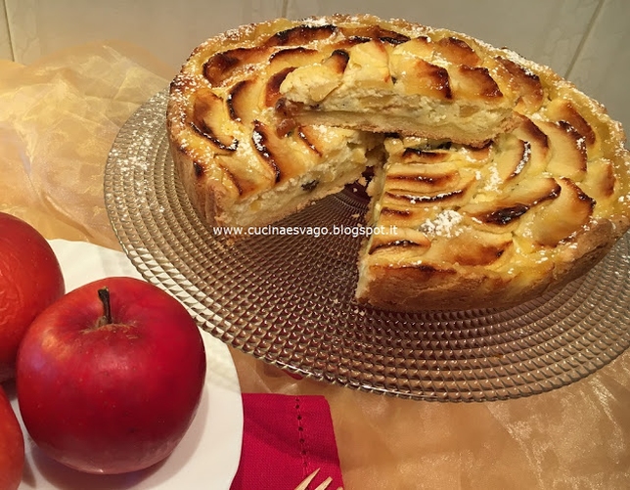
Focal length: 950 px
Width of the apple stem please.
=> about 0.3 cm
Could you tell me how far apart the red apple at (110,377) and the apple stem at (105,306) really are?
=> about 2.9 cm
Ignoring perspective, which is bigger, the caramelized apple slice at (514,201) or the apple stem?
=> the caramelized apple slice
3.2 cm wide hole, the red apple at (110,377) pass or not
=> no
